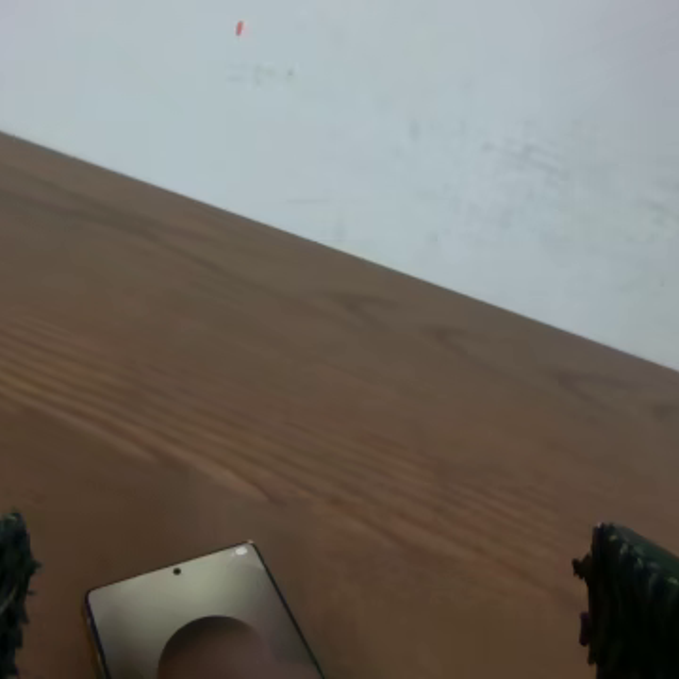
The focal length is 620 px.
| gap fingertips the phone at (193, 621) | 6.8 inches |
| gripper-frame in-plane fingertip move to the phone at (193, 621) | 2.0 inches left and 5.3 inches down |
